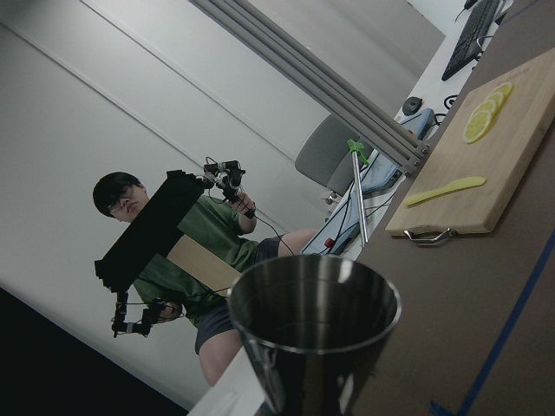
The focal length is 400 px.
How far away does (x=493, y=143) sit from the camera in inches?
22.67

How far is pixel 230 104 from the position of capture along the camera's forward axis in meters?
2.701

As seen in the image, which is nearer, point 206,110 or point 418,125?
point 418,125

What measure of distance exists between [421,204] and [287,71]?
0.345 meters

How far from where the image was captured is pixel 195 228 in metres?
1.729

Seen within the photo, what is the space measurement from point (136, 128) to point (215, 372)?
170.3 centimetres

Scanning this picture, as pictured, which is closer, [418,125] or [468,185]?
[468,185]

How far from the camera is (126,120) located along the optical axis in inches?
99.18

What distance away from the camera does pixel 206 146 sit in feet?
8.643

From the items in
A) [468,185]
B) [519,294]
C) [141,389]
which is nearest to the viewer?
[519,294]

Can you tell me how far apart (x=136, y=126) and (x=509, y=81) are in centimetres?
228.6

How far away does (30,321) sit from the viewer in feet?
7.100

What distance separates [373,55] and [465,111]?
2238 mm

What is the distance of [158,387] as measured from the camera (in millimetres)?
2369

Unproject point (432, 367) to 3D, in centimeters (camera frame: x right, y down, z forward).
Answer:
(16.4, 16.7, 42.8)

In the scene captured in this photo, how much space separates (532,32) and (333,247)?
67.9 centimetres

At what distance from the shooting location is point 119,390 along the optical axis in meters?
2.215

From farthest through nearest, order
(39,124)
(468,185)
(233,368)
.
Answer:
1. (39,124)
2. (233,368)
3. (468,185)

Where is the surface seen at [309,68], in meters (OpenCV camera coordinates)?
(0.058, -0.267, 0.757)

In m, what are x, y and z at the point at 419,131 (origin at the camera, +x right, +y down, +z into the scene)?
(0.406, -0.227, 1.158)

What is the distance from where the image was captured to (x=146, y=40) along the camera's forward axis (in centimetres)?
260.7

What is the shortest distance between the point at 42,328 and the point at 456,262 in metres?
2.311

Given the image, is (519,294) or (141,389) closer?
(519,294)
